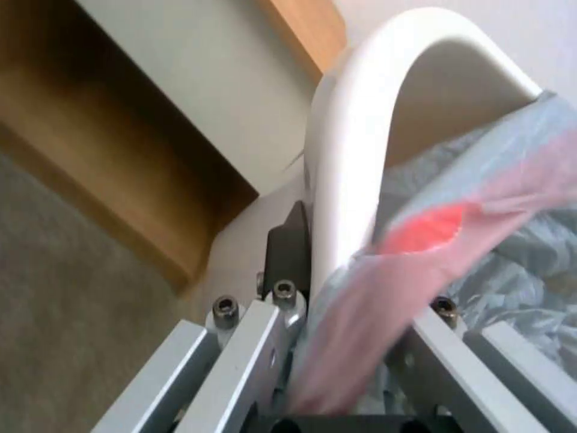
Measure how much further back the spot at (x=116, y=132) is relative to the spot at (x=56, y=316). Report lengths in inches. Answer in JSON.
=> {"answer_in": 4.2}
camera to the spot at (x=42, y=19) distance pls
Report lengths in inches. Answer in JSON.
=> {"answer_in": 19.2}
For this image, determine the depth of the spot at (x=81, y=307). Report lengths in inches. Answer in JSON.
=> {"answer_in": 18.0}
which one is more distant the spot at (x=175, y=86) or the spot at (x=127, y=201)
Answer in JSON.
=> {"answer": "spot at (x=127, y=201)"}
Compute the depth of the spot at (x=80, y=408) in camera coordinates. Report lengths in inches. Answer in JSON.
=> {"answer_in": 16.3}
